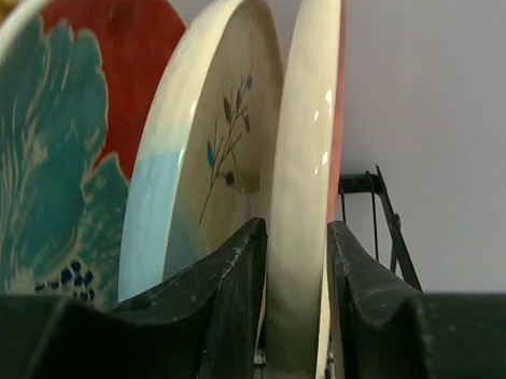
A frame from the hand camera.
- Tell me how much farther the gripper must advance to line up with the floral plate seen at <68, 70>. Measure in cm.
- 5.1 cm
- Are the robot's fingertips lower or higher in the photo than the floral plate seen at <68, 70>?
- lower
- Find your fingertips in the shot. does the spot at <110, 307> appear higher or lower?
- lower
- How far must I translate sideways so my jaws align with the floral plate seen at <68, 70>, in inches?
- left by 3.4 in
